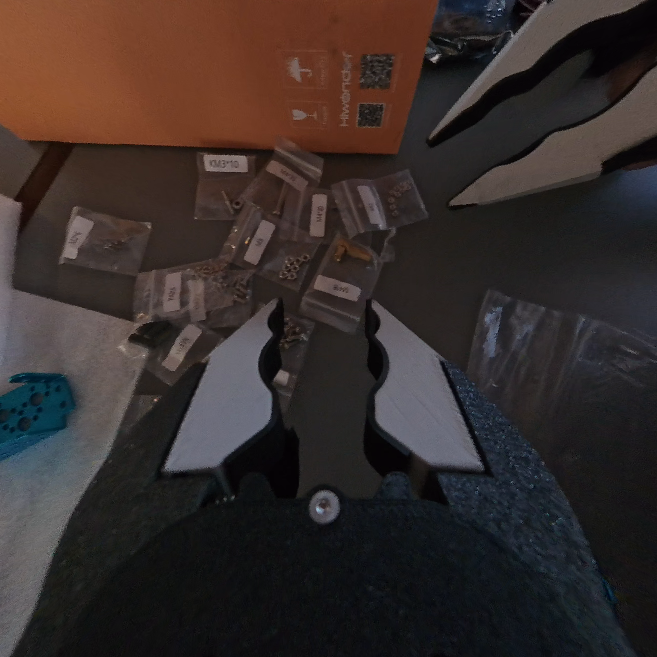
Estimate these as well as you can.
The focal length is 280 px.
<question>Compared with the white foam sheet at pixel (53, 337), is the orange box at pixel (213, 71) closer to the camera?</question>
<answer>Yes.</answer>
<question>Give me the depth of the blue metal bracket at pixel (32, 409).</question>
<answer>6.6 inches.</answer>
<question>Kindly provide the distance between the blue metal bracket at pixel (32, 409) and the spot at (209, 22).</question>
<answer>9.2 inches.</answer>
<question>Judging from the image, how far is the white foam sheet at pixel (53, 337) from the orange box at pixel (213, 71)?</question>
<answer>7.4 inches.</answer>
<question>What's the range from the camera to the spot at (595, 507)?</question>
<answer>6.1 inches.</answer>
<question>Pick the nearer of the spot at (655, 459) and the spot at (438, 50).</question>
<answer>The spot at (655, 459).</answer>
